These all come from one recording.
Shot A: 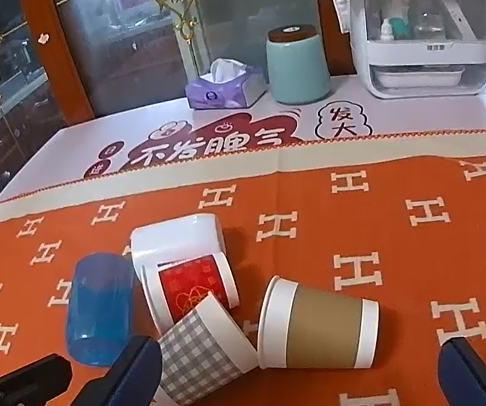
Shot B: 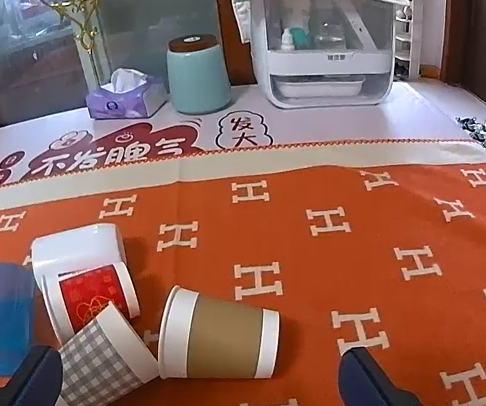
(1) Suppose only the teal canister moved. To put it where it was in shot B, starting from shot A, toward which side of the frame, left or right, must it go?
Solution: Left.
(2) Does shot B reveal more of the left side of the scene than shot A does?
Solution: No.
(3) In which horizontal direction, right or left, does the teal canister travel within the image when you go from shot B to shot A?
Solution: Right.
